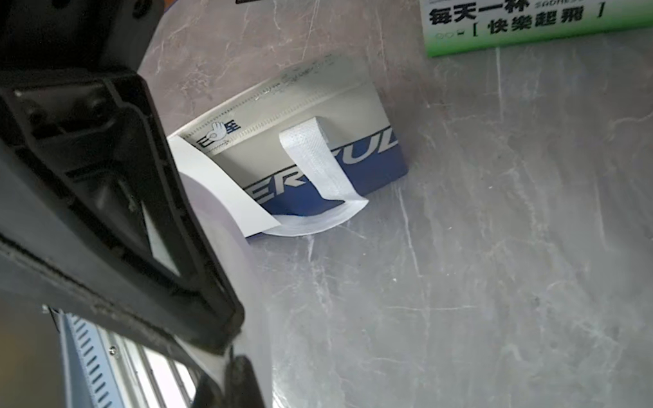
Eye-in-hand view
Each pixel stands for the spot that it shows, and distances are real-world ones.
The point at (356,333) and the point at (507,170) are 20.5 centimetres apart.
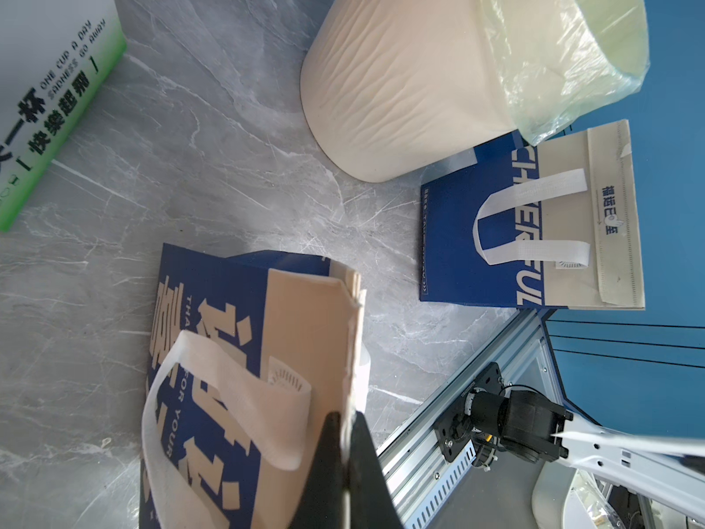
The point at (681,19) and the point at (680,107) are 11.4 centimetres apart.
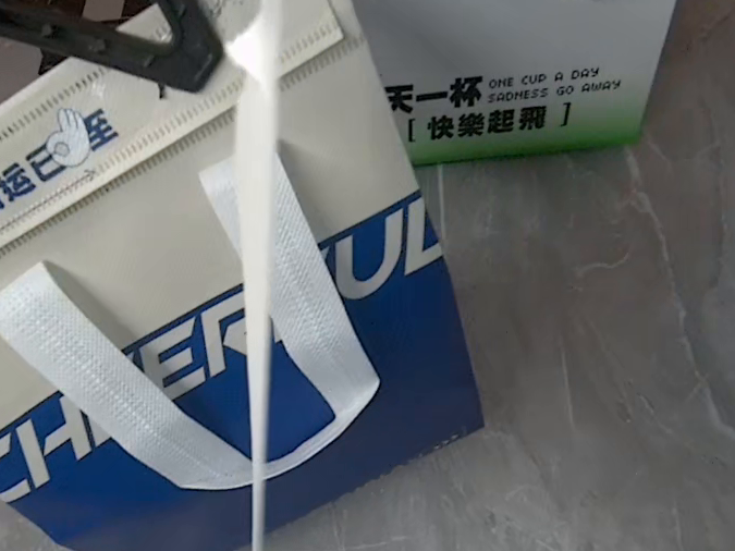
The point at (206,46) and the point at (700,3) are 51.5 centimetres apart.
